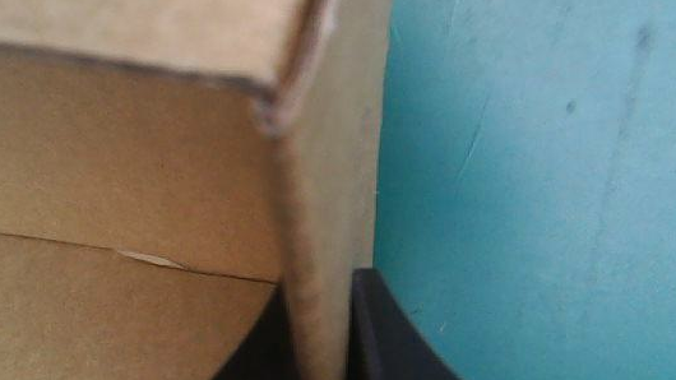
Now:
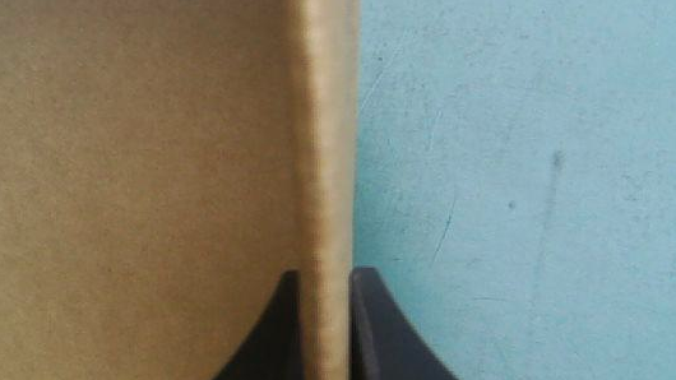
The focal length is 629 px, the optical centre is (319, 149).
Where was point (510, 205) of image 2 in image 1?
[569, 107]
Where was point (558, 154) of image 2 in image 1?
[646, 30]
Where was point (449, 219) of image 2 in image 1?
[480, 130]
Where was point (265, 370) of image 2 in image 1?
on the gripper
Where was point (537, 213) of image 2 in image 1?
[609, 117]
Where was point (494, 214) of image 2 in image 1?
[545, 121]
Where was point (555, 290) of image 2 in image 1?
[631, 223]
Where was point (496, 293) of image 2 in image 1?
[545, 229]
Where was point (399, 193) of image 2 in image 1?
[411, 96]
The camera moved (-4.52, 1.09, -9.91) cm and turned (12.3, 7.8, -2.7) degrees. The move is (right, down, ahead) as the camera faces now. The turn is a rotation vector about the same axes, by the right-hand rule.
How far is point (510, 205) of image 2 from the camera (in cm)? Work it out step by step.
Match in image 1: (569, 107)
Lens distortion: small
Corrected for the turn = (569, 107) rotated by (-12.3, -7.8, 2.7) degrees = (475, 251)
Disparity in y = 251 - 205 = 46 px
Pixels from centre = 251 - 149 = 102 px
Depth = (focal length × move down - pixels from centre × move ahead) / disparity = (629 × 1.09 - 102 × (-9.91)) / 46 = (685.61 - (-1010.82)) / 46 = 1696.43 / 46 = 36.9 cm
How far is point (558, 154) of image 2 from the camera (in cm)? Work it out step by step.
Match in image 1: (646, 30)
Lens distortion: small
Corrected for the turn = (646, 30) rotated by (-12.3, -7.8, 2.7) degrees = (542, 182)
Disparity in y = 182 - 154 = 28 px
Pixels from centre = 182 - 149 = 33 px
Depth = (focal length × move down - pixels from centre × move ahead) / disparity = (629 × 1.09 - 33 × (-9.91)) / 28 = (685.61 - (-327.03)) / 28 = 1012.64 / 28 = 36.2 cm
